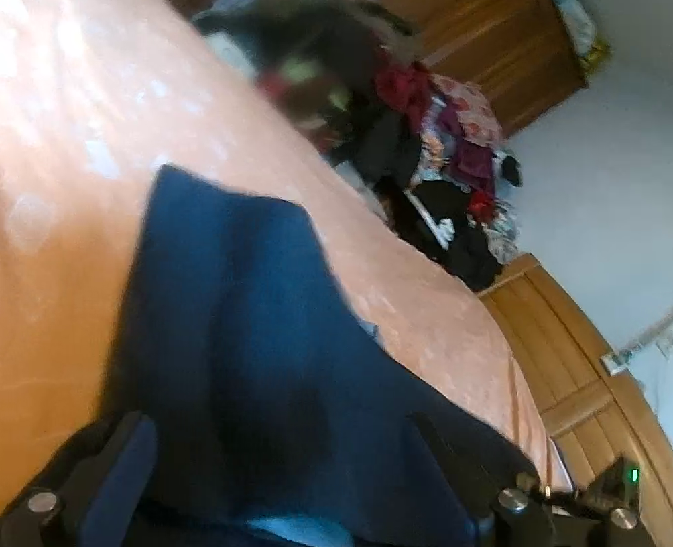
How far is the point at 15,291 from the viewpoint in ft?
0.40

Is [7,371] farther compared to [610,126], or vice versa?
[610,126]

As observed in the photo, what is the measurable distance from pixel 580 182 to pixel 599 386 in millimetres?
1197

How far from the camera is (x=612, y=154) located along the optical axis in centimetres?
193.6

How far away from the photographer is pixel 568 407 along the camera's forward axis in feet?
4.11

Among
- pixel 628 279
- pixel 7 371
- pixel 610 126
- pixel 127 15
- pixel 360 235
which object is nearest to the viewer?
pixel 7 371

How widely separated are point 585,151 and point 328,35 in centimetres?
164.0

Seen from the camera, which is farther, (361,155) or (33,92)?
(361,155)

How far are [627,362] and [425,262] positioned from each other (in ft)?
2.91

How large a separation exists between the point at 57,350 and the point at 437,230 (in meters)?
1.64

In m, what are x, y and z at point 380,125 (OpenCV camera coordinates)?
(0.186, -0.593, 1.585)

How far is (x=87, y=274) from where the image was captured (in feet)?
0.54

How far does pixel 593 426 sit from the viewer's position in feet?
3.80

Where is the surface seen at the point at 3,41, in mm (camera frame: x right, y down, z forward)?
(-214, -166, 177)

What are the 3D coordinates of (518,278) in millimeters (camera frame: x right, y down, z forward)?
(841, 9, 1779)

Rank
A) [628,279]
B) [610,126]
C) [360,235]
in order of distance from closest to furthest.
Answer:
[360,235] → [628,279] → [610,126]

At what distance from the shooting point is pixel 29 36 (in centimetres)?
20.9

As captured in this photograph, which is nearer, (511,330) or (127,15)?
(127,15)

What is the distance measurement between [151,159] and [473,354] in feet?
3.22

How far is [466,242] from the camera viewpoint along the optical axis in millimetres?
1731

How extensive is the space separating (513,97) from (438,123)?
957mm

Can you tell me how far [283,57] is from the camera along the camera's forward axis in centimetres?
147.8

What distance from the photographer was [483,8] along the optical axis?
1.98m
